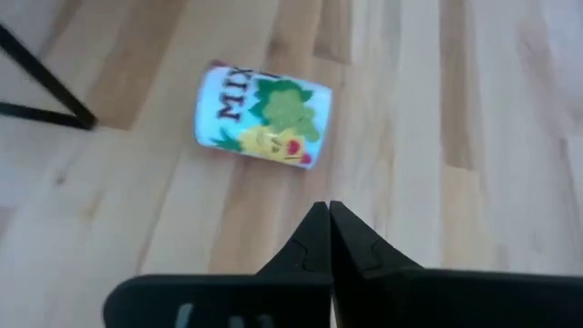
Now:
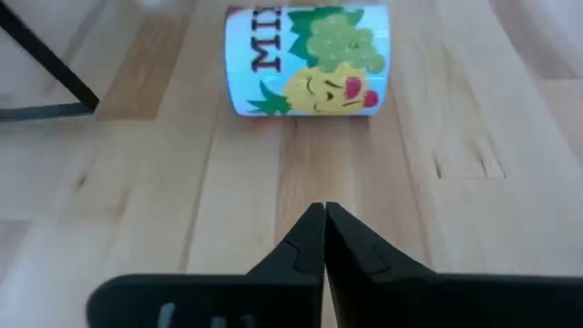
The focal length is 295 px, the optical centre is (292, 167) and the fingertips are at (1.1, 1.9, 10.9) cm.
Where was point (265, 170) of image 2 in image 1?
[215, 198]
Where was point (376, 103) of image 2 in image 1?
[310, 162]
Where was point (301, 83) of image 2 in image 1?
[253, 136]
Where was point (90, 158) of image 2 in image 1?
[68, 160]
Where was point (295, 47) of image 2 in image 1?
[254, 109]
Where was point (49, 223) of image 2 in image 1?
[30, 214]
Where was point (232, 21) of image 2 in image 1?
[211, 75]
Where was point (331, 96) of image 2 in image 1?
[275, 150]
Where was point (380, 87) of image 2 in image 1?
[314, 151]
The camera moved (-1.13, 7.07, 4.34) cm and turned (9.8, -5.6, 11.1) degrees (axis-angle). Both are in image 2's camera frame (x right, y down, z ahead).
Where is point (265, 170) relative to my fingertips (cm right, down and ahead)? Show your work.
Match in image 1: (215, 198)
Lens distortion: small
With the camera's turn undone = (215, 198) rotated by (-9.8, 5.6, -11.1) degrees = (255, 261)
Disparity in y = 261 - 170 = 91 px
Pixels from centre = 261 - 167 = 94 px
Depth = (focal length * move down - pixels from centre * move ahead) / disparity = (295 * 7.07 - 94 * 4.34) / 91 = (2085.65 - 407.96) / 91 = 1677.69 / 91 = 18.4 cm
Right of the camera = (x - centre x) * depth / focal length = (265 - 292) * 18.4 / 295 = -1.7 cm
Down from the camera = (y - centre y) * depth / focal length = (170 - 167) * 18.4 / 295 = 0.2 cm
From the fingertips = (right, down, depth) - fingertips = (-1.7, 0.2, 18.4) - (1.1, 1.9, 10.9) = (-2.8, -1.7, 7.5) cm
Would the fingertips close on that exact spot? no
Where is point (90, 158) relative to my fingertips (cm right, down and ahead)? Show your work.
Match in image 1: (68, 160)
Lens distortion: small
With the camera's turn undone = (68, 160) rotated by (-9.8, 5.6, -11.1) degrees = (113, 248)
Disparity in y = 248 - 158 = 90 px
Pixels from centre = 248 - 167 = 81 px
Depth = (focal length * move down - pixels from centre * move ahead) / disparity = (295 * 7.07 - 81 * 4.34) / 90 = (2085.65 - 351.54) / 90 = 1734.11 / 90 = 19.3 cm
Right of the camera: about -13.4 cm
Down from the camera: about -0.6 cm
From the fingertips = (right, down, depth) - fingertips = (-13.4, -0.6, 19.3) - (1.1, 1.9, 10.9) = (-14.5, -2.5, 8.4) cm
Would the fingertips close on that exact spot? no
